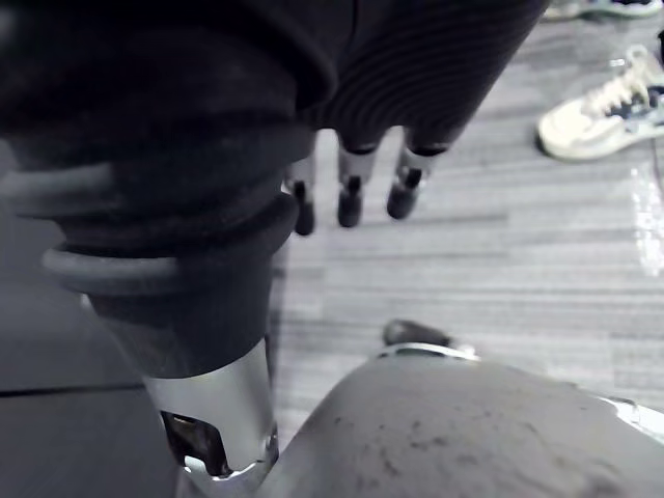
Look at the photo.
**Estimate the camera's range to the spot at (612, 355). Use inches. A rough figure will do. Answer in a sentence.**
Looking through the camera, the spot at (612, 355) is about 18 in away.

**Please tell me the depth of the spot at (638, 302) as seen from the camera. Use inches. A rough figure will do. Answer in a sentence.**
From where the picture was taken, the spot at (638, 302) is about 18 in away.

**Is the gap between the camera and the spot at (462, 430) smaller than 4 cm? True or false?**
false

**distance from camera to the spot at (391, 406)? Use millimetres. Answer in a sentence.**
Looking through the camera, the spot at (391, 406) is about 93 mm away.

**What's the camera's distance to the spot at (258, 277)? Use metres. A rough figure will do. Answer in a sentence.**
The spot at (258, 277) is at a depth of 0.06 m.

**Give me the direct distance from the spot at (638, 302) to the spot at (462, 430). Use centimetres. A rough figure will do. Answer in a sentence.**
The estimated distance from the spot at (462, 430) to the spot at (638, 302) is 56 cm.

